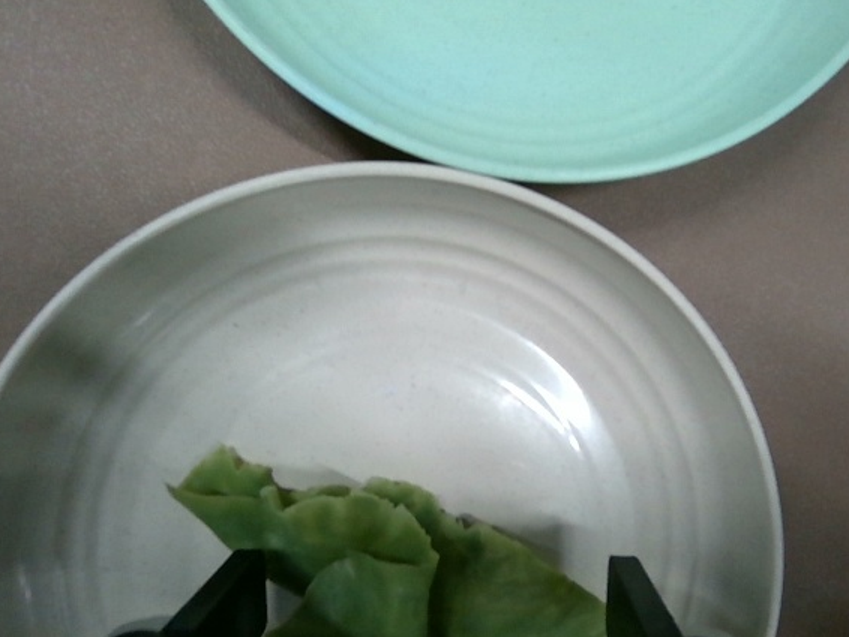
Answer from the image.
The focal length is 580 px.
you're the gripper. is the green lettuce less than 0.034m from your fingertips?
Yep.
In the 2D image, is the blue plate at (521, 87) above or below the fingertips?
Above.
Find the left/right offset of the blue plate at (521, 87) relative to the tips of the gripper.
Right by 0.023m.
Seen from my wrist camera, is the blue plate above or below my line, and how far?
Up by 0.135m.
